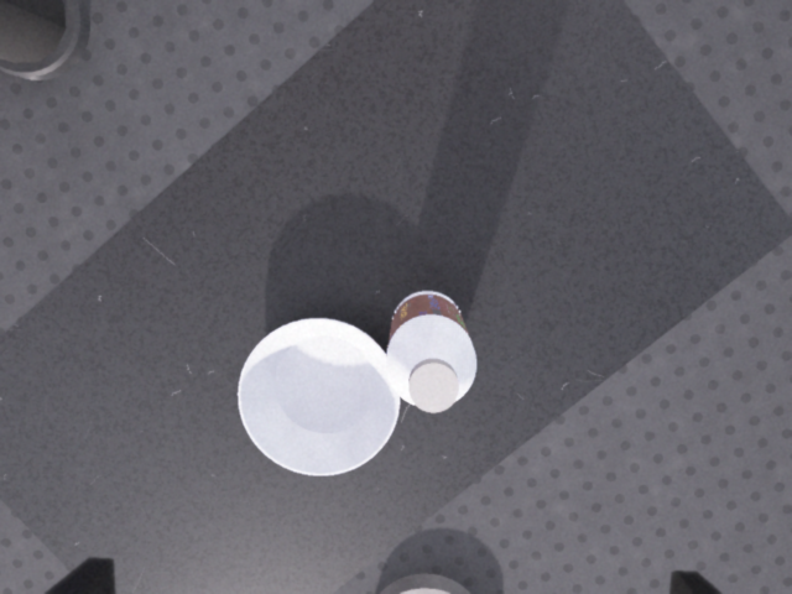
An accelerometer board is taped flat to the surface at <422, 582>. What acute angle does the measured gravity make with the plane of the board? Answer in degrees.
1°
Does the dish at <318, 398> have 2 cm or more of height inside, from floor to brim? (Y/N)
Y
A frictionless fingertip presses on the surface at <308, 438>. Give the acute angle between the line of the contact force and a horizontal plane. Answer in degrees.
41°
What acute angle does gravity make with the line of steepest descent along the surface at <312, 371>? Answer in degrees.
90°
